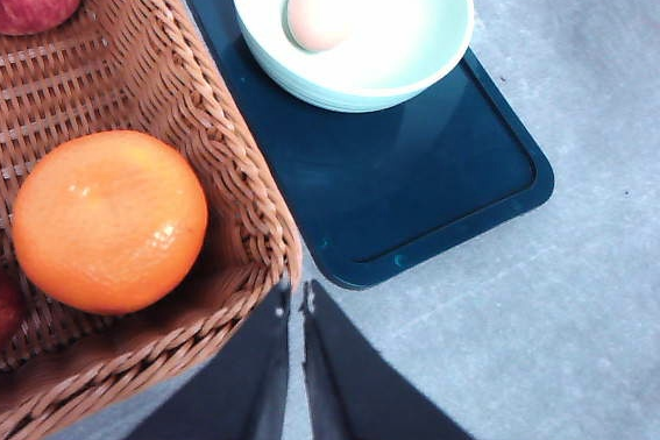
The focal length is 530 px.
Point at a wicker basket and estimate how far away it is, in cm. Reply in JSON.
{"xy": [128, 65], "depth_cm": 28.5}
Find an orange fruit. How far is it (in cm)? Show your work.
Pixel: (110, 211)
Edges: (26, 179), (193, 262)
Span in the image = sqrt((193 - 26)**2 + (262 - 179)**2) = 186 px
Physical span ~ 7.3 cm
Depth = focal length * physical span / span in the image = 530 * 7.3 / 186 = 20.8 cm
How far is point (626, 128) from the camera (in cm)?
37.3
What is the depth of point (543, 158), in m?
0.340
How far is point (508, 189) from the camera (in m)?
0.328
